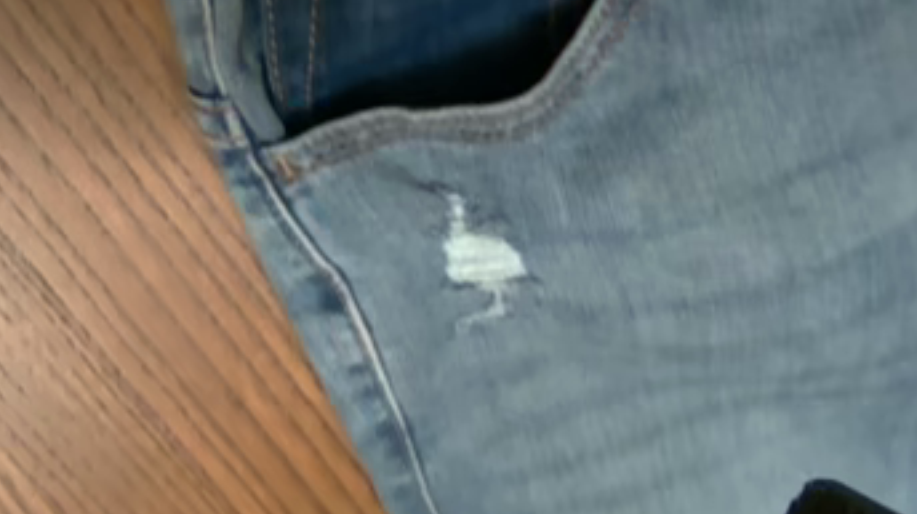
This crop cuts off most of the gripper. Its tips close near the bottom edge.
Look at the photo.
Tell me how much farther the gripper must advance to line up with the jeans at (702, 17).
(A) 87 millimeters
(B) 146 millimeters
-> (B) 146 millimeters
Q: fingertip offset to the gaping pocket at (417, 11) in gripper frame?
(A) 10 millimeters right / 24 millimeters up / 129 millimeters forward
(B) 10 millimeters right / 24 millimeters down / 129 millimeters forward
-> (A) 10 millimeters right / 24 millimeters up / 129 millimeters forward
What direction, left or right, puts the gripper in line with the jeans at (702, 17)?
(A) left
(B) right
-> (B) right
Give the up/down error between the gripper's forward axis and the jeans at (702, 17), measured in the wrist camera view. Report lengths in millimetres.
-> 19 millimeters up
